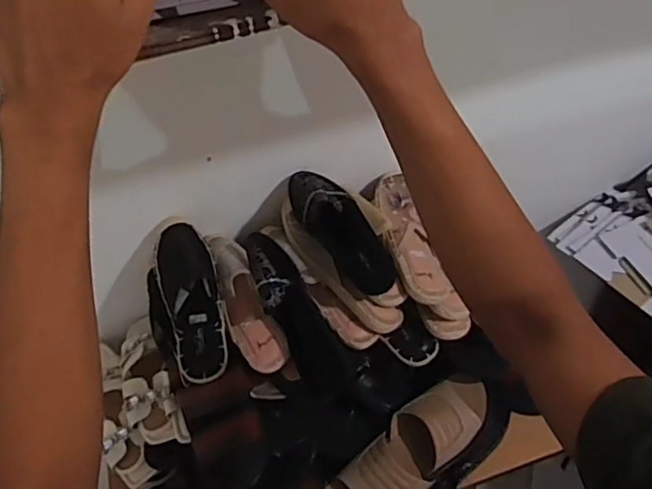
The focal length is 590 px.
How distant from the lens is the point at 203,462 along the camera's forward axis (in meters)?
0.80

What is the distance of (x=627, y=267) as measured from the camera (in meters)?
1.10

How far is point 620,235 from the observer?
1127 mm

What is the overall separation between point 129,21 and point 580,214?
1.11m

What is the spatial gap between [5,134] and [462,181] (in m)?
0.28

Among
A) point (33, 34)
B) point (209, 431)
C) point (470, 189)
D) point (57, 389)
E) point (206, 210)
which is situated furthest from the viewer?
point (206, 210)

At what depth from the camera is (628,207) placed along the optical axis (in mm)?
1185

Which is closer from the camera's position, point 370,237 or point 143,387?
point 370,237

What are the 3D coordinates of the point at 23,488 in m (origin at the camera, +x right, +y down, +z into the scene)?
(-0.170, 0.137, 0.329)

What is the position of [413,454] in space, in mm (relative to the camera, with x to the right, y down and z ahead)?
(130, 311, 870)

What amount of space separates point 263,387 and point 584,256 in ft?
2.21

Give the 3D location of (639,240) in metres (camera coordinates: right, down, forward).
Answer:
(0.594, -0.008, 1.109)

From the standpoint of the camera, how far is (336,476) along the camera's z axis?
885mm

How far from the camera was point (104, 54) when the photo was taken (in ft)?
1.09

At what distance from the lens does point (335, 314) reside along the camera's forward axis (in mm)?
853

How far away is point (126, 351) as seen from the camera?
98.9 cm

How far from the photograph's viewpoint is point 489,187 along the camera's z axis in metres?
0.41

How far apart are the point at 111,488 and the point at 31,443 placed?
695mm

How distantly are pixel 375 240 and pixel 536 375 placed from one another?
1.439ft

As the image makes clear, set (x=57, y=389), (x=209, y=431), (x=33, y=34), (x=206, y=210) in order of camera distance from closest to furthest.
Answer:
(x=33, y=34) < (x=57, y=389) < (x=209, y=431) < (x=206, y=210)

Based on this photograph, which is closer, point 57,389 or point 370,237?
point 57,389

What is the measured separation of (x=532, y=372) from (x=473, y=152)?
161 mm

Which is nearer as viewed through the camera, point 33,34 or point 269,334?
point 33,34
